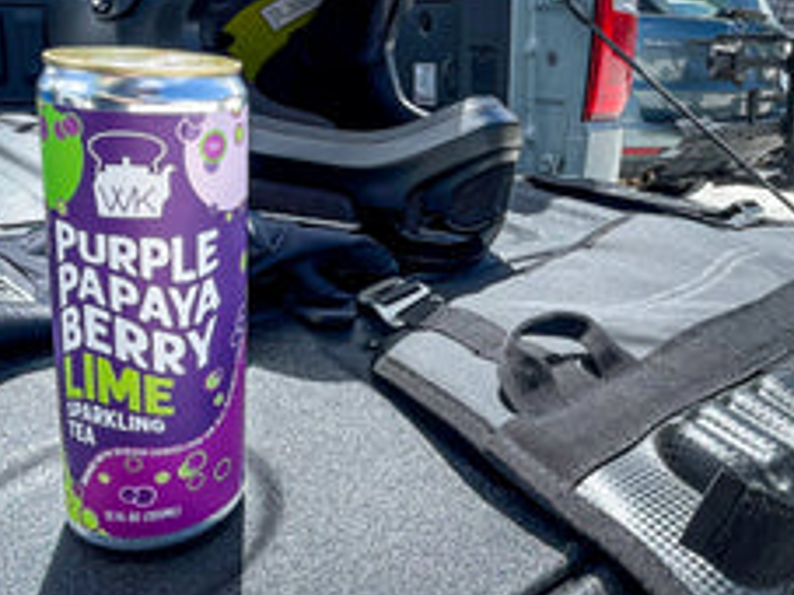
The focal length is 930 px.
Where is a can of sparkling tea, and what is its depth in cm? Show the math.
Position in the image: (148, 288)
Edges: (141, 50), (155, 544)
Apparent size = √((155 - 141)² + (544 - 50)²) = 494 px
Real size ≈ 15.3 cm
Distance from the camera = focal length · real size / apparent size = 930 · 15.3 / 494 = 28.8 cm
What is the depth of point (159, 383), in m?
0.290
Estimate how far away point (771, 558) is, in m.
0.284
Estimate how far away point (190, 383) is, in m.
0.293
